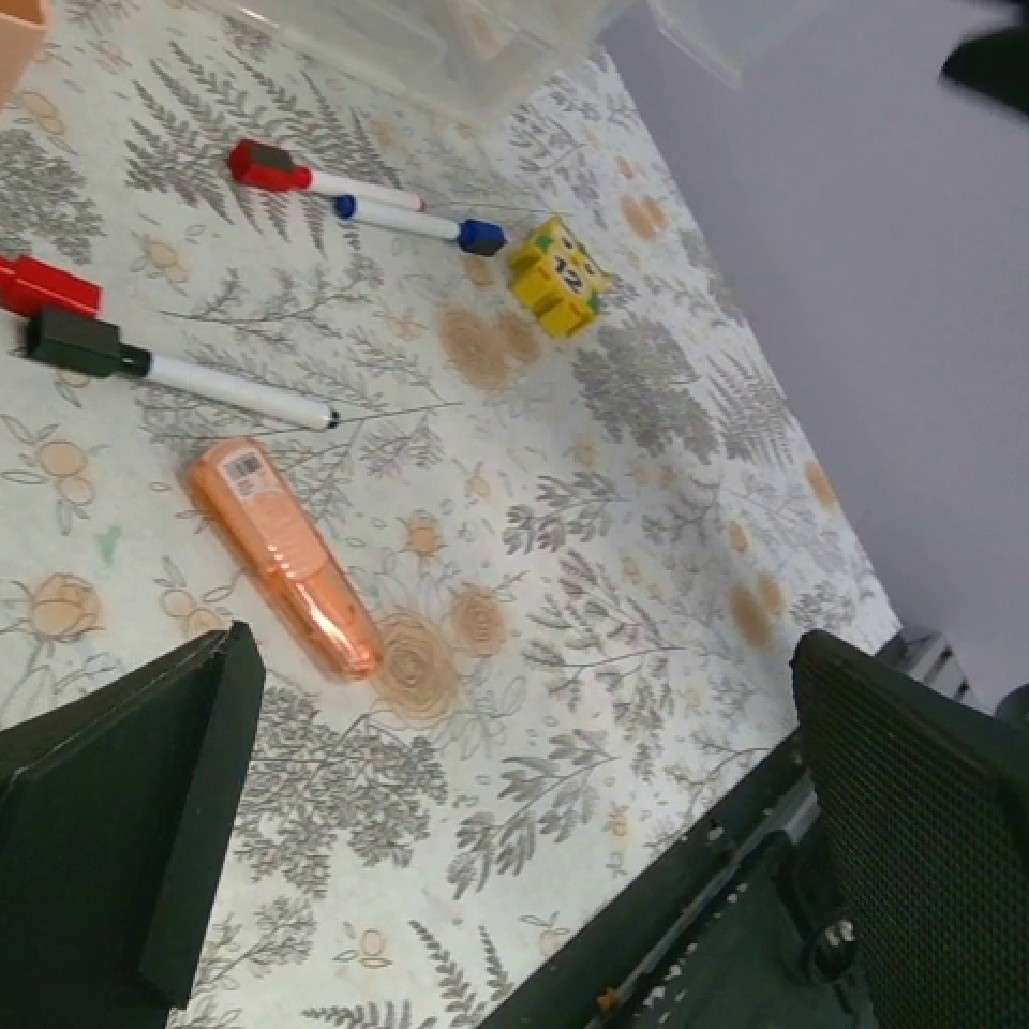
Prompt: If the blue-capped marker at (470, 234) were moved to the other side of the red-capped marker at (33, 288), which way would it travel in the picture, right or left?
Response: Left.

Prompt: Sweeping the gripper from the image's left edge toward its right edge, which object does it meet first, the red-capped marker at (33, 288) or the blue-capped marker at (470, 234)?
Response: The red-capped marker.

